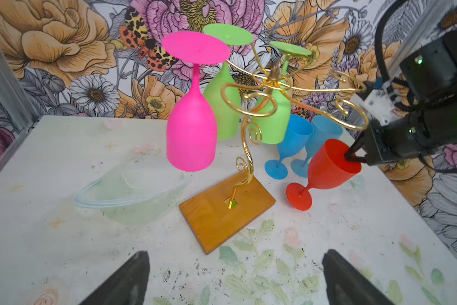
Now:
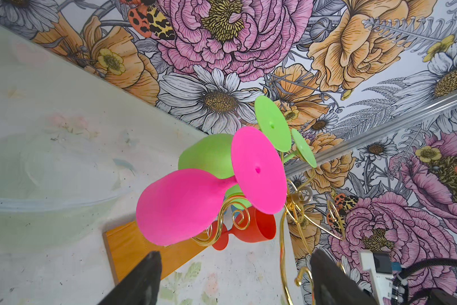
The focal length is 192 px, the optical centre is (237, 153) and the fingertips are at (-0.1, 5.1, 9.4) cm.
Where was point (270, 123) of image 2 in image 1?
[227, 37]
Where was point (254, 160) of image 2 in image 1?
[193, 47]
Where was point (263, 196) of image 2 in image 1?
[205, 57]
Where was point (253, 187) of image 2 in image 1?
[196, 58]
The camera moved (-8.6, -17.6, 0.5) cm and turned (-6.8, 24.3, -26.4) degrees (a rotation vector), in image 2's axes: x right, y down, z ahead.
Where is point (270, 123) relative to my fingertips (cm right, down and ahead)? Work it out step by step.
Match in image 1: (227, 37)
Lens distortion: small
With the camera's turn undone = (227, 37) rotated by (6.8, -24.3, 26.4) degrees = (207, -15)
Parallax in y = -15 - 123 = -138 px
Pixels from centre = -15 - 153 = -168 px
Depth = (focal length * move down - pixels from centre * move ahead) / parallax = (192 * (-17.6) - (-168) * 0.5) / (-138) = (-3379.2 - (-84)) / (-138) = -3295.2 / (-138) = 23.9 cm
Right of the camera ~ 4.1 cm
Down from the camera ~ -3.5 cm
From the fingertips = (right, down, depth) - fingertips = (4.1, -3.5, 23.9) - (-0.1, 5.1, 9.4) = (4.2, -8.6, 14.5) cm
Between the fingers? no
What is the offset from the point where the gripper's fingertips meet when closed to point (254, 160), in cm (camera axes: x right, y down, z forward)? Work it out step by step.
Match in image 1: (193, 47)
Lens distortion: small
With the camera's turn undone = (193, 47) rotated by (6.8, -24.3, 26.4) degrees = (164, -36)
Parallax in y = -36 - 160 = -196 px
Pixels from centre = -36 - 153 = -189 px
Depth = (focal length * move down - pixels from centre * move ahead) / parallax = (192 * (-17.6) - (-189) * 0.5) / (-196) = (-3379.2 - (-94.5)) / (-196) = -3284.7 / (-196) = 16.8 cm
Right of the camera = (x - centre x) * depth / focal length = (254 - 237) * 16.8 / 192 = 1.5 cm
Down from the camera = (y - centre y) * depth / focal length = (160 - 153) * 16.8 / 192 = 0.6 cm
From the fingertips = (right, down, depth) - fingertips = (1.5, 0.6, 16.8) - (-0.1, 5.1, 9.4) = (1.6, -4.5, 7.4) cm
Between the fingers? no
